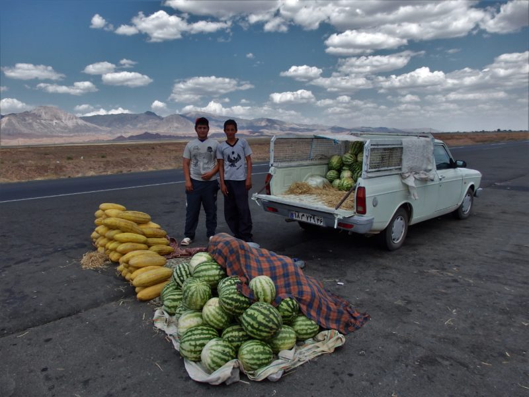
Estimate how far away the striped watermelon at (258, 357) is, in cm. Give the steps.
Opposite edges: (237, 355), (274, 355)
Physical size ~ 32.9 cm
Size in the image = 274 - 237 = 37 px
Focal length ~ 390 px
Distance from the camera = focal length * physical size / size in the image = 390 * 32.9 / 37 = 346.8 cm
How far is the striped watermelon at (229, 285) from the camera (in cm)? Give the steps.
Opposite edges: (217, 290), (239, 279)
Physical size ~ 26.3 cm
Size in the image = sqrt((239 - 217)**2 + (290 - 279)**2) = 25 px
Distance from the camera = focal length * physical size / size in the image = 390 * 26.3 / 25 = 410.3 cm
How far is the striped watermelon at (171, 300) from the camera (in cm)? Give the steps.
Opposite edges: (171, 282), (171, 315)
Physical size ~ 36.9 cm
Size in the image = 315 - 282 = 33 px
Distance from the camera = focal length * physical size / size in the image = 390 * 36.9 / 33 = 436.1 cm
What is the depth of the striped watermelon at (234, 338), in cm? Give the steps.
Opposite edges: (227, 327), (242, 343)
Physical size ~ 21.1 cm
Size in the image = sqrt((242 - 227)**2 + (343 - 327)**2) = 22 px
Distance from the camera = focal length * physical size / size in the image = 390 * 21.1 / 22 = 374.0 cm
